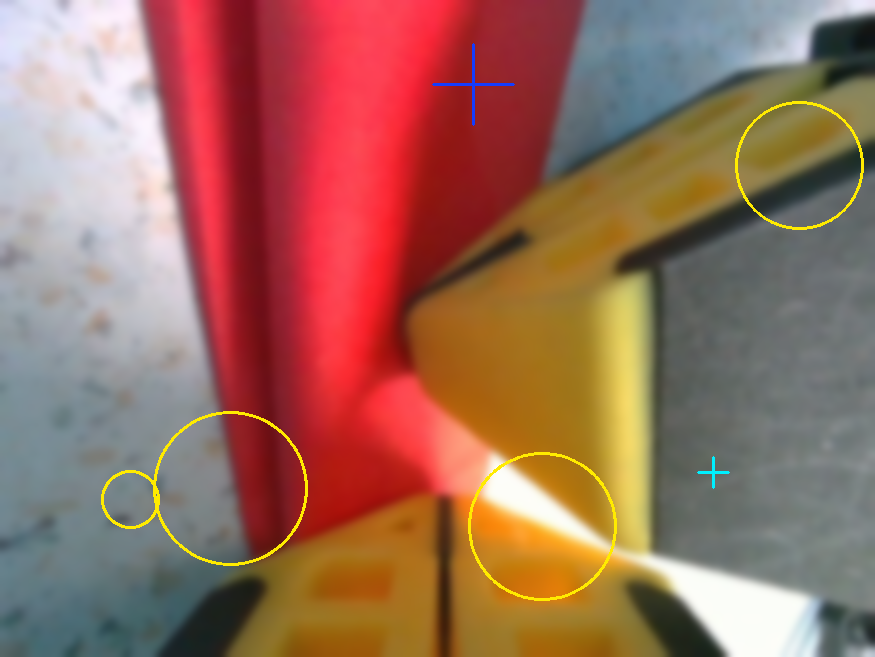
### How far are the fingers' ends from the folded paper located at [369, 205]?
0.056 m

